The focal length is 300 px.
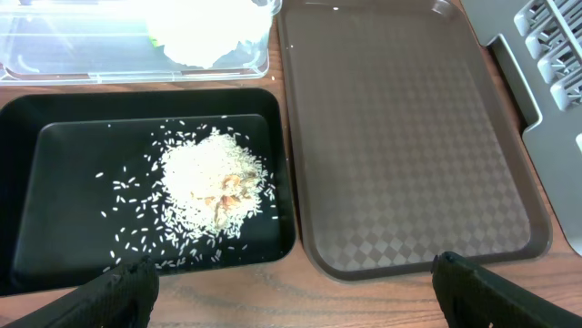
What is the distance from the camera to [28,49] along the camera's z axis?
345mm

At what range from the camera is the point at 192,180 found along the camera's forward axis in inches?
12.46

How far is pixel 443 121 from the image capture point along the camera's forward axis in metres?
0.397

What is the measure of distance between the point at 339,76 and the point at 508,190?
0.261 meters

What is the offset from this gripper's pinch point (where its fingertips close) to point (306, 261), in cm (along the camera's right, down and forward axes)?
(1.4, 6.8, 21.2)

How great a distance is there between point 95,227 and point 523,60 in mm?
561

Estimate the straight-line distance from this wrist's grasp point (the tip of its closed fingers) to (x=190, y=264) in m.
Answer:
0.227

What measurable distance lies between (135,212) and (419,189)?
12.48 inches

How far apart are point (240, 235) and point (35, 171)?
22.1 centimetres

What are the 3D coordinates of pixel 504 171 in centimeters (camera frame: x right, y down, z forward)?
(27.5, 0.9, 38.1)

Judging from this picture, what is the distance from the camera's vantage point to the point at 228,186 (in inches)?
12.49

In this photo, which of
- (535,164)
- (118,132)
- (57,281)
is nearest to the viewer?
(57,281)

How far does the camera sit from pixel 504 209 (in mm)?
360

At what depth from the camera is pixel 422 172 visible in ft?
1.191

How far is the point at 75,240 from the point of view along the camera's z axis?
0.924 feet

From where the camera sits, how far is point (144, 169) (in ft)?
1.037

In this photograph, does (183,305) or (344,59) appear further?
(344,59)

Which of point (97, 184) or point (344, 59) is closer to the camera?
point (97, 184)

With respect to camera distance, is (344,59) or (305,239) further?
(344,59)

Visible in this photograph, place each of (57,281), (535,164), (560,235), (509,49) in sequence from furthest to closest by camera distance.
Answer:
(509,49) > (535,164) > (560,235) > (57,281)

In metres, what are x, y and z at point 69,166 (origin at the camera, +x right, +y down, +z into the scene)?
(-0.235, 0.002, 0.307)

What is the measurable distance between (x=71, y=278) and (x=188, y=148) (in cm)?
16.2

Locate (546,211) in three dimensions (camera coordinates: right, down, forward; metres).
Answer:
(0.306, 0.057, 0.354)

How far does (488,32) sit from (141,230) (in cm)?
54.8

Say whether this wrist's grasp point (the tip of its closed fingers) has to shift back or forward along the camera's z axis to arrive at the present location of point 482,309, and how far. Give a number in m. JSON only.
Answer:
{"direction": "back", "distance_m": 0.021}

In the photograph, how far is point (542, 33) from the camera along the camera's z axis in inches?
14.77

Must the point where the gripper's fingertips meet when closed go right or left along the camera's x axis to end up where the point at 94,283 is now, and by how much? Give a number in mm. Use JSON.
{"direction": "left", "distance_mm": 48}
